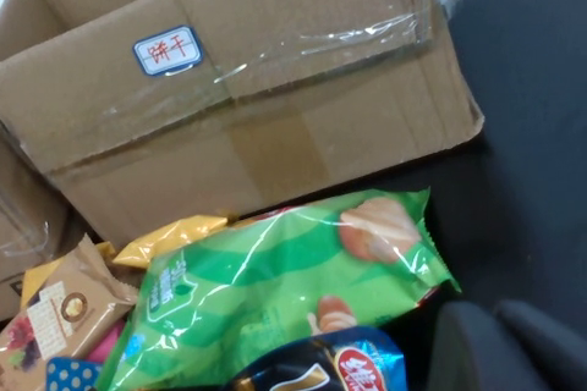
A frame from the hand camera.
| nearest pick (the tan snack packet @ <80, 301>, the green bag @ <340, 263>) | the green bag |
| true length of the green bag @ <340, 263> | 17.3 cm |
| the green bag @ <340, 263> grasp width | 6.3 cm |
